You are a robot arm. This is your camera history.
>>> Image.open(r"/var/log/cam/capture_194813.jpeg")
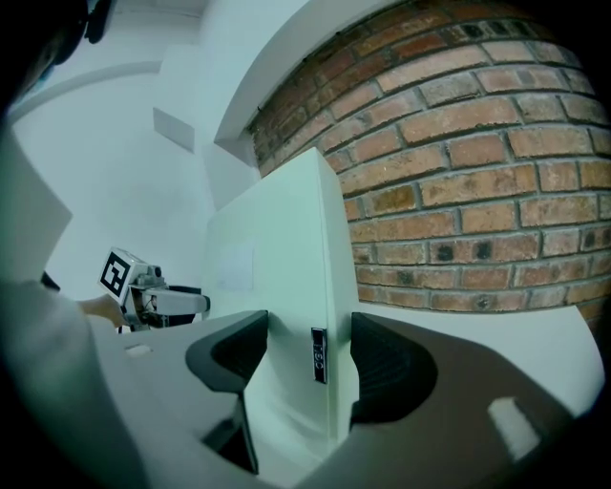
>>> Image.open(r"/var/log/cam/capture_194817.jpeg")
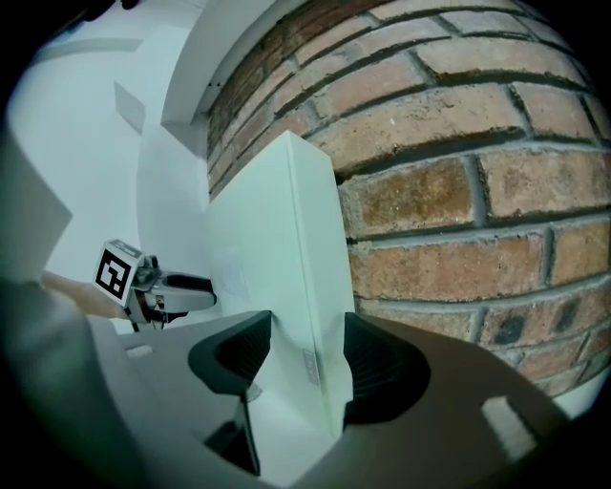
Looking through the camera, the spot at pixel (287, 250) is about 8cm away.
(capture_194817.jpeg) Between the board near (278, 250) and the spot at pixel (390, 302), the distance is 11cm.
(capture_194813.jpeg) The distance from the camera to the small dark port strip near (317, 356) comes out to 7cm.
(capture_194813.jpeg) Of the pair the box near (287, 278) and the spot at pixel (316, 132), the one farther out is the spot at pixel (316, 132).
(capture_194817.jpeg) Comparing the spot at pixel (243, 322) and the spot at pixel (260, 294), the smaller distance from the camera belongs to the spot at pixel (243, 322).
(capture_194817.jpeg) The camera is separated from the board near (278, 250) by 9cm.
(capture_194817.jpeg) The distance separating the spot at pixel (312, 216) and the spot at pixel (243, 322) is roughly 7cm.
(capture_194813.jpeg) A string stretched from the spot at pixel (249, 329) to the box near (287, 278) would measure 4cm.
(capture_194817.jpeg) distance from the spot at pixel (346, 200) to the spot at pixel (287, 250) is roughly 7cm
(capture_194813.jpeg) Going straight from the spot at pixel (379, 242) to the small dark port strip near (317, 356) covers 29cm.
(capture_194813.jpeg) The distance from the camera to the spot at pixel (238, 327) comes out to 6cm.
